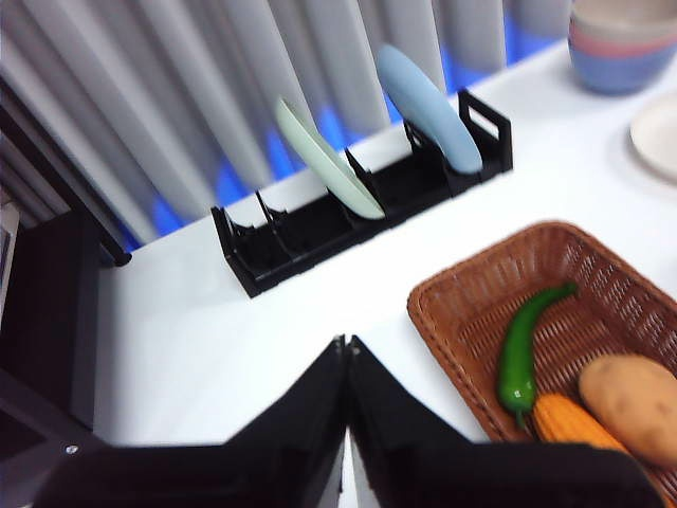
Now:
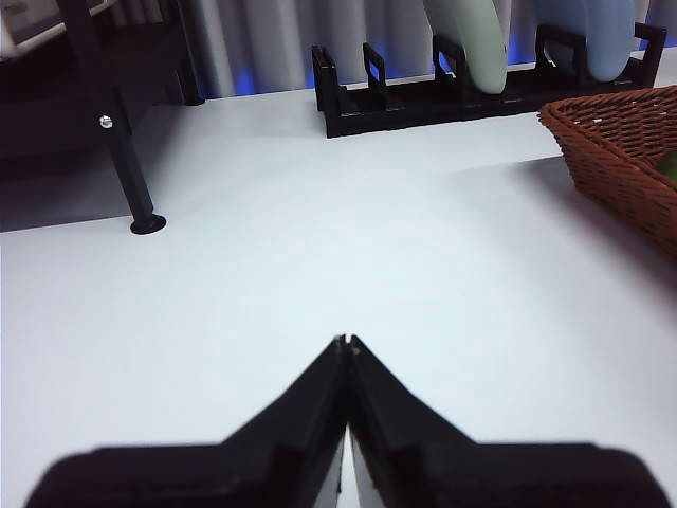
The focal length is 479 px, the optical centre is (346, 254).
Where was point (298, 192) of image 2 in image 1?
[237, 388]
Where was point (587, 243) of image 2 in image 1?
[458, 414]
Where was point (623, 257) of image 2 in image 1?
[483, 427]
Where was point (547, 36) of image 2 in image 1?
[413, 133]
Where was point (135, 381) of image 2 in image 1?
out of view
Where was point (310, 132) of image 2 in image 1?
[233, 292]
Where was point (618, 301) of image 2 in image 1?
hidden
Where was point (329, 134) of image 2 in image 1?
[249, 295]
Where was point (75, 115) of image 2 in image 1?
[46, 450]
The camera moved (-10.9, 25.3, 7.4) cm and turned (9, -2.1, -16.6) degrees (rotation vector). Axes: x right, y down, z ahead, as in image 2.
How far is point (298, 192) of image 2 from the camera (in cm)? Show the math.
Same point in image 1: (237, 388)
Lens distortion: small
Corrected for the turn = (237, 388) rotated by (-9, 2.1, 16.6) degrees = (204, 434)
Shift in y = 434 - 192 = 242 px
Pixels from centre = 434 - 254 = 180 px
Depth = (focal length · move down - pixels from centre · move ahead) / shift = (479 · 25.3 - 180 · 7.4) / 242 = (12118.7 - 1332) / 242 = 10786.7 / 242 = 44.6 cm
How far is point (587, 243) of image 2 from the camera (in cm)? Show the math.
Same point in image 1: (458, 414)
Lens distortion: small
Corrected for the turn = (458, 414) rotated by (-9, 2.1, 16.6) degrees = (419, 535)
Shift in y = 535 - 243 = 292 px
Pixels from centre = 535 - 254 = 281 px
Depth = (focal length · move down - pixels from centre · move ahead) / shift = (479 · 25.3 - 281 · 7.4) / 292 = (12118.7 - 2079.4) / 292 = 10039.3 / 292 = 34.4 cm
